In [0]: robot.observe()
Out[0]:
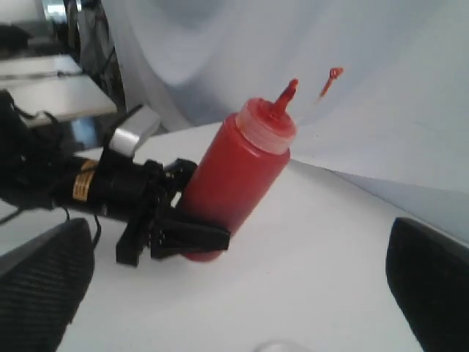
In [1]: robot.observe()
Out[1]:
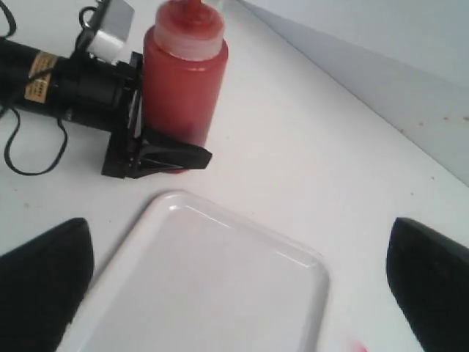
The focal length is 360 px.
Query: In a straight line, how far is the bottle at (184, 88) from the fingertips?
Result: The gap is 19.7 cm.
